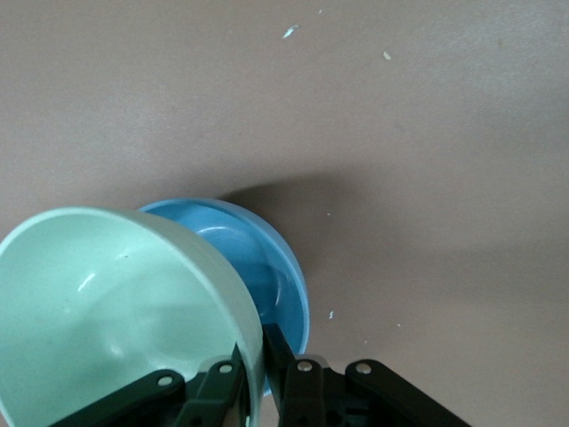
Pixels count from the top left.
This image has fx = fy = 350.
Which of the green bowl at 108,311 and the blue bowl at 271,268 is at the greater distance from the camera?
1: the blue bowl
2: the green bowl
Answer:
1
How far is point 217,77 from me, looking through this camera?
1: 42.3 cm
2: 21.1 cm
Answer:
2
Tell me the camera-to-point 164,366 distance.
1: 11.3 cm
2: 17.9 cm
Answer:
2
